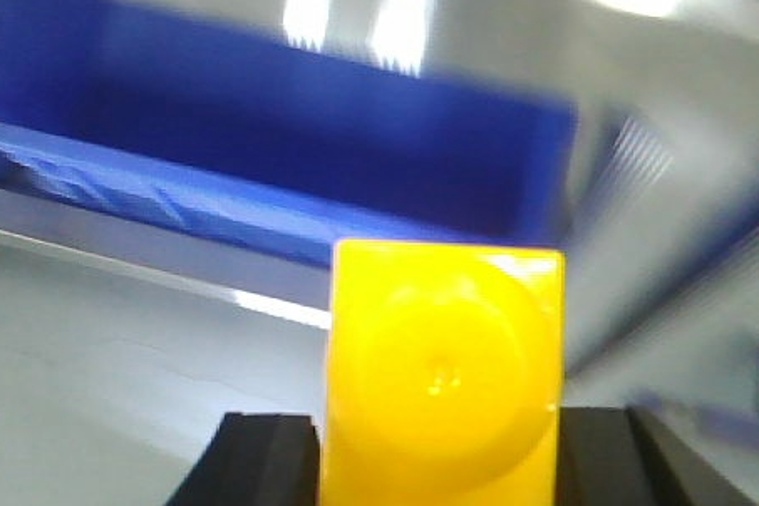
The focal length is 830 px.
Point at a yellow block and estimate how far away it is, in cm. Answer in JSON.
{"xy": [443, 391], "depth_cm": 9.1}
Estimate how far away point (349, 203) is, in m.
0.737
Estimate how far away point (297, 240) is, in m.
0.651
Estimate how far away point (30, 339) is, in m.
1.076
